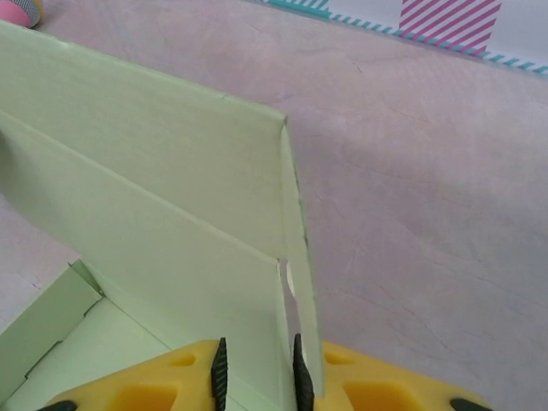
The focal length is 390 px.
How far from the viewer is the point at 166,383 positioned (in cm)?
6.8

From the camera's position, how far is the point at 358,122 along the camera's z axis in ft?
1.049

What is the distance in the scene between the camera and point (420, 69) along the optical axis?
1.155ft

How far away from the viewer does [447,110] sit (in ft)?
1.039

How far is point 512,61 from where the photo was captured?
1.193 ft

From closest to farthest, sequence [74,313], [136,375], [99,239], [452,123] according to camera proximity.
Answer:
[136,375] < [99,239] < [74,313] < [452,123]

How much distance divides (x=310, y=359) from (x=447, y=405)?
2.2 centimetres

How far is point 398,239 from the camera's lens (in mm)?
250

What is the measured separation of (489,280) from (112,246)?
0.205 m

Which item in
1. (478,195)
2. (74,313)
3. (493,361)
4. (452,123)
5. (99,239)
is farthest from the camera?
(452,123)

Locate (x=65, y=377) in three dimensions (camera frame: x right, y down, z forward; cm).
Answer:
(-12.0, 9.9, 21.5)

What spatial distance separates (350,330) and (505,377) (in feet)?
0.253

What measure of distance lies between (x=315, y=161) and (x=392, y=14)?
0.706 ft

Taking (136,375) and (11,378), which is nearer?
(136,375)

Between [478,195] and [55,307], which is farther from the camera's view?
[478,195]

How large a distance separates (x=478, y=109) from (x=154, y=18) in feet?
1.256

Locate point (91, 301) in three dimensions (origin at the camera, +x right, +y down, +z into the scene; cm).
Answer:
(-11.4, 6.0, 23.6)

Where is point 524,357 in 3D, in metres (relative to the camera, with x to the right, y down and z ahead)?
(0.126, 0.077, 0.200)

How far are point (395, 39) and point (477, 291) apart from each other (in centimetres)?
27.0

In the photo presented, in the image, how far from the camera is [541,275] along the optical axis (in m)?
0.226

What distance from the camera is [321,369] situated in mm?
67

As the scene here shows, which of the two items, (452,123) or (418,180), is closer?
(418,180)

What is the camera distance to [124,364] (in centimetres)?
21.6
